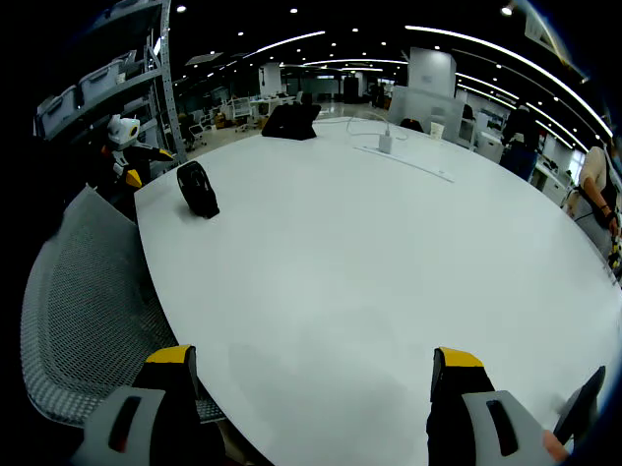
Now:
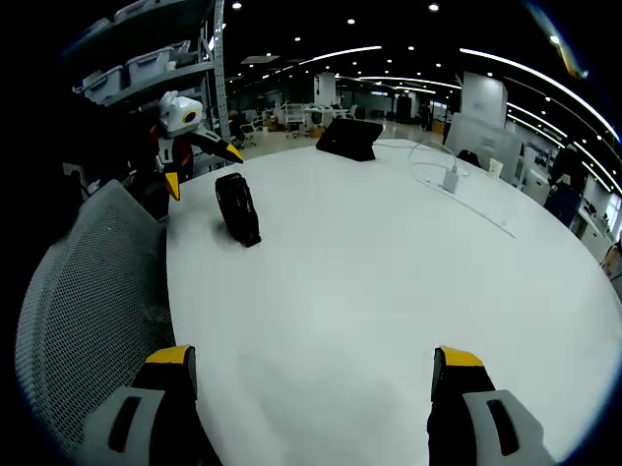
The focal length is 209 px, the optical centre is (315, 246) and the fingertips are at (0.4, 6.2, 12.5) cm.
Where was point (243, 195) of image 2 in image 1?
[201, 177]
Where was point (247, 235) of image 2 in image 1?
[208, 209]
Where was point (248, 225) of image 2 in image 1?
[207, 201]
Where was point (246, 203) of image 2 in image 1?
[204, 184]
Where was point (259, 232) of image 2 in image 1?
[217, 205]
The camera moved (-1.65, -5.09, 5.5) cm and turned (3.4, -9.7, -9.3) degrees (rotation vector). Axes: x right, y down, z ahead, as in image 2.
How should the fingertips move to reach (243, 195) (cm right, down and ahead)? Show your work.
Same point in image 1: (201, 177)
Lens distortion: too large to triangulate
Depth by eye ~ 28.0 cm
Right of the camera ~ -10.2 cm
Down from the camera ~ -7.4 cm
From the fingertips = (right, down, depth) - fingertips = (-10.2, -7.4, 28.0) - (0.4, 6.2, 12.5) = (-10.6, -13.6, 15.5) cm
Between the fingers? no
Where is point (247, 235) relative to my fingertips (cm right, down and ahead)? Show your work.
Same point in image 1: (208, 209)
Lens distortion: too large to triangulate
Depth by eye ~ 28.4 cm
Right of the camera ~ -9.5 cm
Down from the camera ~ -1.6 cm
From the fingertips = (right, down, depth) - fingertips = (-9.5, -1.6, 28.4) - (0.4, 6.2, 12.5) = (-9.9, -7.8, 15.9) cm
Between the fingers? no
